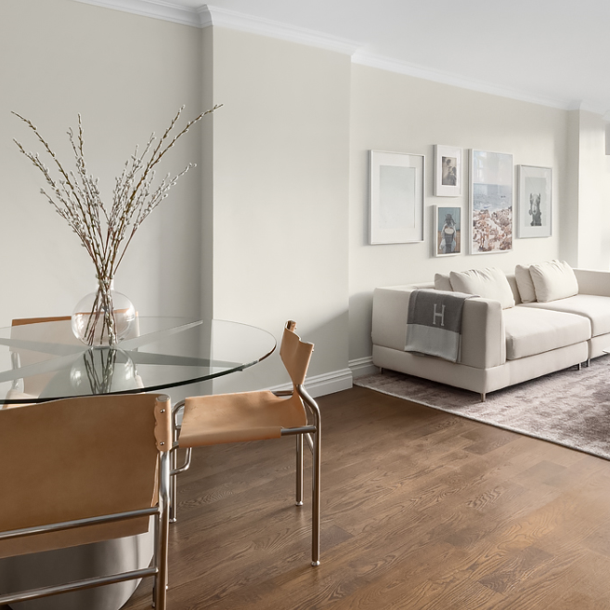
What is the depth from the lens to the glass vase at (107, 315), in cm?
235.9
